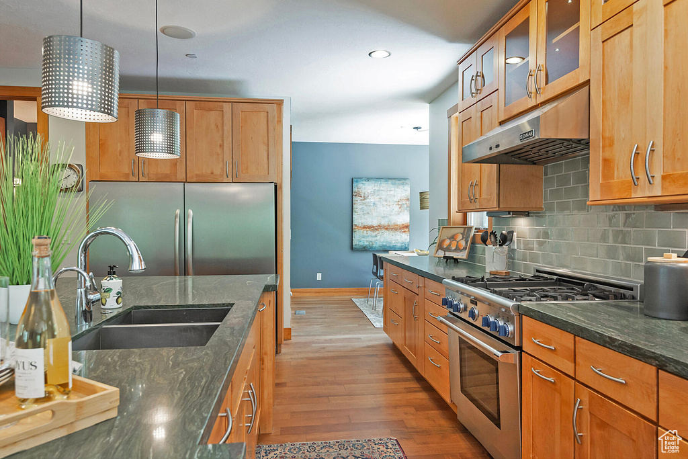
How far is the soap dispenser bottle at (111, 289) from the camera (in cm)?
168.7
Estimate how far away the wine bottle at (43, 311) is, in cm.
73.3
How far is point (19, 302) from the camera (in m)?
1.282
